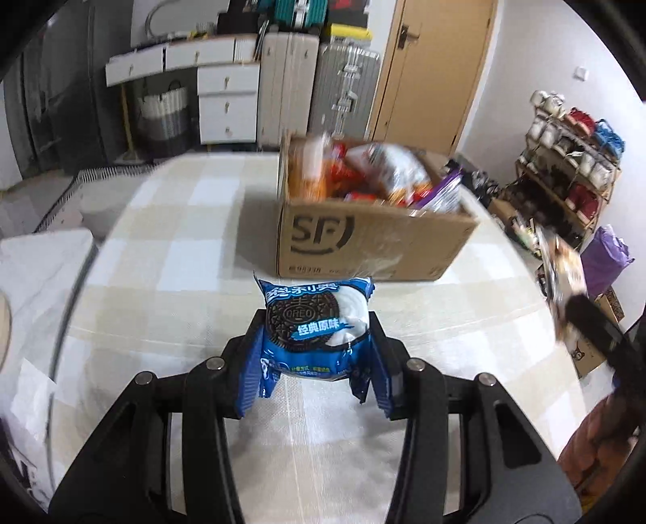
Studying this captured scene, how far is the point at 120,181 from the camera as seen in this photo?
1.34 metres

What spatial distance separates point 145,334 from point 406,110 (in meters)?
2.79

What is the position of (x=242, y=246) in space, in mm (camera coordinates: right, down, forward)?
(-106, -12, 343)

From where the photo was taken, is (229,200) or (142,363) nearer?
(142,363)

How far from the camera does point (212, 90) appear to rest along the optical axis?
130.0 cm

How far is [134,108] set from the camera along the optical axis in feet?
4.36

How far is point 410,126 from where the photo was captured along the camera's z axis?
234.3 cm

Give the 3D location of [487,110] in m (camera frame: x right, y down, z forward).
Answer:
(1.952, -1.663, 2.004)

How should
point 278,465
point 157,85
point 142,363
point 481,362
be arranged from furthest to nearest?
point 157,85, point 481,362, point 142,363, point 278,465

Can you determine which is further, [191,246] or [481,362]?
[191,246]

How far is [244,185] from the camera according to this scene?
0.45 m

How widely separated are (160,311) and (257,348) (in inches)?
8.99

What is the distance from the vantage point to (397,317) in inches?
11.11

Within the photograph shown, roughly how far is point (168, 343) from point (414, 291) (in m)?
0.31

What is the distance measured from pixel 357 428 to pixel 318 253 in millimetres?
188

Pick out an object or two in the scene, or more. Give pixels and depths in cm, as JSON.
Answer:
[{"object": "Oreo packet", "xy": [317, 323], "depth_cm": 10.7}, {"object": "checked counter", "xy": [162, 262], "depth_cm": 30.0}]

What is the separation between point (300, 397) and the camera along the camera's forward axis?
210mm

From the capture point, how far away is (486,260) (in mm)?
389
